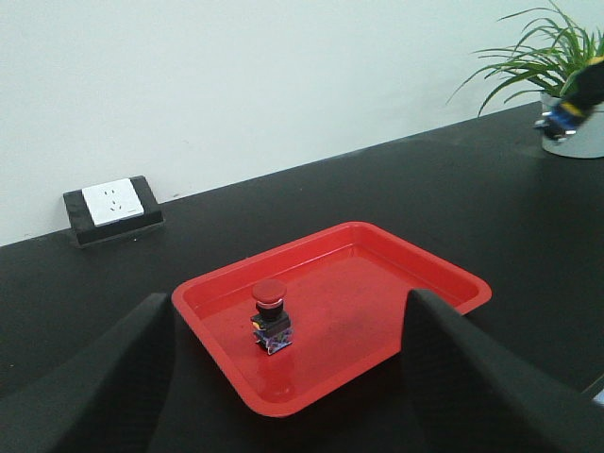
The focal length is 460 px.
Would the fingertips stop short of the tray at (282, 400) with the gripper advancing 0.11 m? Write 1 for yes and 0 for no. 1
With the gripper fixed, is moving the red-capped switch at (269, 317) to the right what it would take to align them? Write 1 for yes and 0 for no. 1
Hey, the place where the red-capped switch at (269, 317) is: how would the tray at (282, 400) have to move to get there, in the camera's left/right, up/down and forward/back? Use metres. left 0.015 m, up 0.070 m, forward 0.047 m
